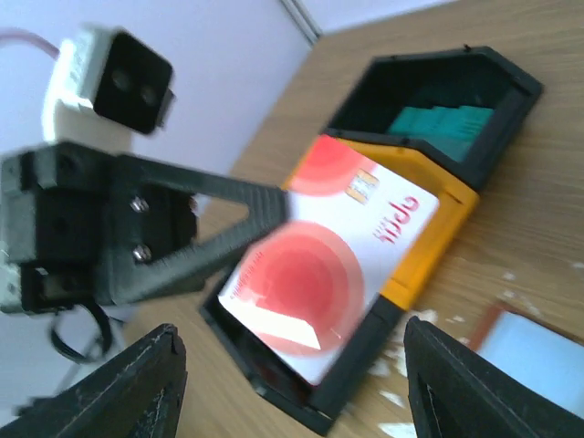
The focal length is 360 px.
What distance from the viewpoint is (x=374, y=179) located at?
137mm

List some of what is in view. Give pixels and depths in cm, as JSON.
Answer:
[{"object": "yellow bin", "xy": [438, 228], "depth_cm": 30.3}, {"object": "held card", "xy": [333, 246], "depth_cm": 13.9}]

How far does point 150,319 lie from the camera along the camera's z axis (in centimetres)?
59.4

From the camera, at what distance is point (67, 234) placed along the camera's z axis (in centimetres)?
14.5

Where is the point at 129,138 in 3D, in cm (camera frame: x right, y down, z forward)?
(-8.5, -4.2, 18.3)

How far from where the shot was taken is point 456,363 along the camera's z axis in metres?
0.069

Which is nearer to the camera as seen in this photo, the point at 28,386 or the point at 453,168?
the point at 453,168

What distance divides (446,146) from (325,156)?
0.282m

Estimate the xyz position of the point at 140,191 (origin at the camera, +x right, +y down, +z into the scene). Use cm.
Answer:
(-6.5, -1.3, 15.2)

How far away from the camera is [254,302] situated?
147 mm

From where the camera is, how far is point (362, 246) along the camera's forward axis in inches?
5.31

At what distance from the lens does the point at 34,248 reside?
13.3 cm

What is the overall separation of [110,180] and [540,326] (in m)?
0.284

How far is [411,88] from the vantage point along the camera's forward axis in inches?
16.67

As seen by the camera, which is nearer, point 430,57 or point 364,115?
point 430,57

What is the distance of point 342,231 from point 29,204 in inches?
4.75

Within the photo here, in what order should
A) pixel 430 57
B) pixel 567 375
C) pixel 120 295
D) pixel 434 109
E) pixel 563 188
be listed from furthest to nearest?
pixel 434 109 → pixel 430 57 → pixel 563 188 → pixel 567 375 → pixel 120 295

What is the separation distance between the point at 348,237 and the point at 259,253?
0.038 metres
